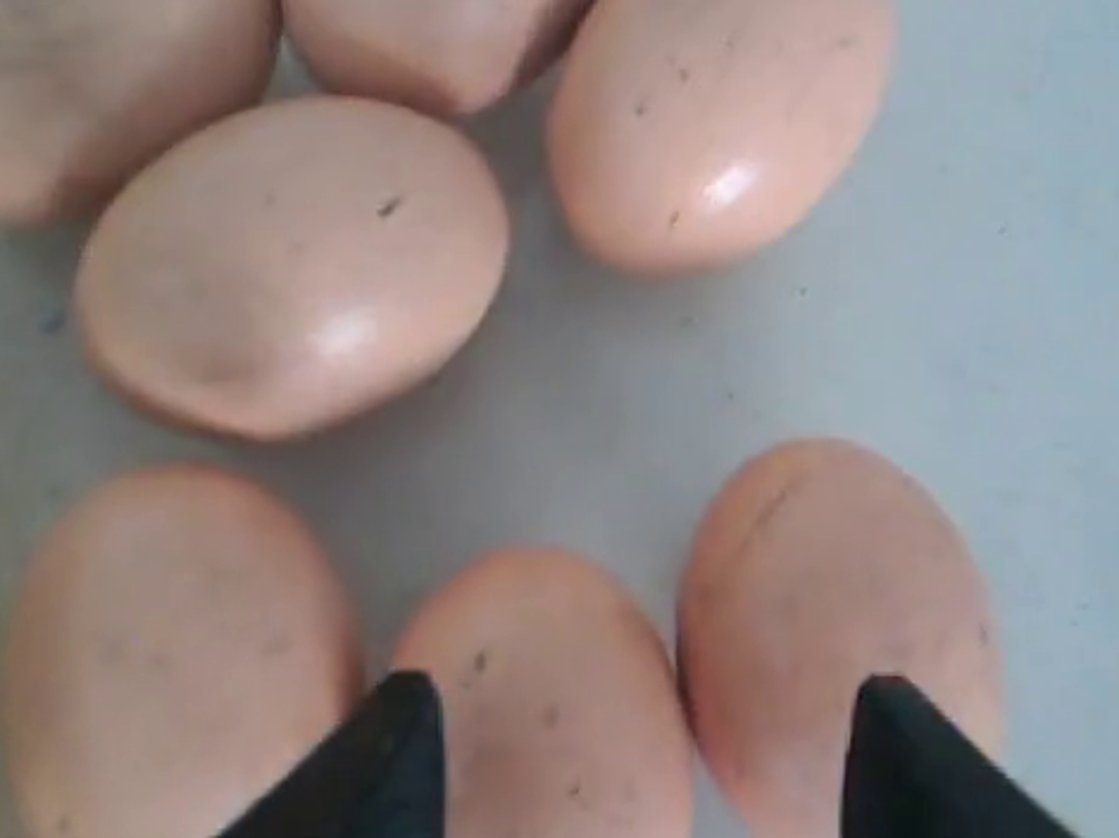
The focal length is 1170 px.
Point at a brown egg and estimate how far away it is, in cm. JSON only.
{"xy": [296, 267], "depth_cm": 14.1}
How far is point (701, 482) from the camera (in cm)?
18.6
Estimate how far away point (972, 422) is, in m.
0.193
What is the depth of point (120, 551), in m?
0.135
